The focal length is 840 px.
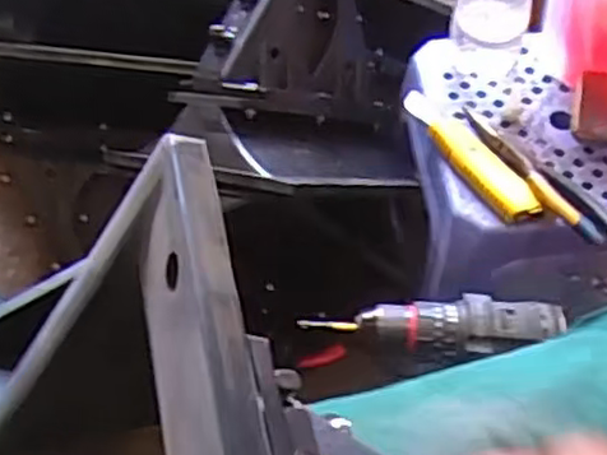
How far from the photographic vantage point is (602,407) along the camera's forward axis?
0.364 meters

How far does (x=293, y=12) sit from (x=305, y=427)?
52.4cm

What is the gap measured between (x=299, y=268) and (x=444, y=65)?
225 millimetres

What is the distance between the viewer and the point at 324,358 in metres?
0.851

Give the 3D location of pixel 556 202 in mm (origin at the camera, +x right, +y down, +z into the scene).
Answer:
(192, -19, 627)

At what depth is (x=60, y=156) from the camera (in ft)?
2.678

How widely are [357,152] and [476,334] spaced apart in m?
0.229

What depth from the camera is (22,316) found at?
2.167ft

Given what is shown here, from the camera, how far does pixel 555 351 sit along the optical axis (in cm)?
41.8

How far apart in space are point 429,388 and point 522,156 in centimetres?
33.1

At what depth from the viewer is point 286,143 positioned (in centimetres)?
68.4

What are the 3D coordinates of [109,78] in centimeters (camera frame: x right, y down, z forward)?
(-18.2, -14.0, 81.2)

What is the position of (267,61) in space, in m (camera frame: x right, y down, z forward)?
(-0.029, -0.136, 0.704)

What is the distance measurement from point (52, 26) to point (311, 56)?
33.1cm

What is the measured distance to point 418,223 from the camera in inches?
29.27

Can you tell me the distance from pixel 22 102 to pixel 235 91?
10.03 inches

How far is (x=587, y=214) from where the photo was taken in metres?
0.633

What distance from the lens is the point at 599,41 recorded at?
0.727m
